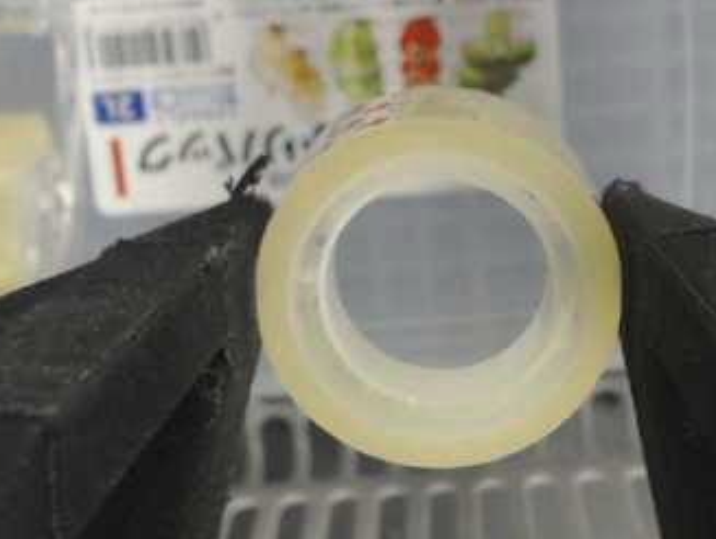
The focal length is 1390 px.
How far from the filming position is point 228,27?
1.060 feet

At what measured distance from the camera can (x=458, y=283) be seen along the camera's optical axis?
1.181 feet

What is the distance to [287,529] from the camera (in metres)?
0.39

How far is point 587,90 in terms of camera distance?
0.32 m

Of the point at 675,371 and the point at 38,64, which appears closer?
the point at 675,371

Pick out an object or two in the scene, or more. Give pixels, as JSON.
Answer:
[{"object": "tape", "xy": [439, 305]}]

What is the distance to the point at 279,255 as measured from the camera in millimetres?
153

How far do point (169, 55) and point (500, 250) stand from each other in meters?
0.10

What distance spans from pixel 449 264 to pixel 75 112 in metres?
0.10

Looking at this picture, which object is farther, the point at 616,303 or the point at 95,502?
the point at 616,303

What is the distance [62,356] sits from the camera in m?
0.11

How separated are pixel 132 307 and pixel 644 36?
0.22 metres

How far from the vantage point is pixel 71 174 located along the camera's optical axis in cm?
32.6

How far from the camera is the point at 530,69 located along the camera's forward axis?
0.32 m

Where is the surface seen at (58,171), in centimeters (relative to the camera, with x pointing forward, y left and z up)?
(32.1, 6.8, 2.2)

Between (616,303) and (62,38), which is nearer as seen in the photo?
(616,303)

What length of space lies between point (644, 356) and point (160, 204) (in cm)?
21.0

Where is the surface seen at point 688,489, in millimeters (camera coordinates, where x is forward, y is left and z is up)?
(131, -31, -21)
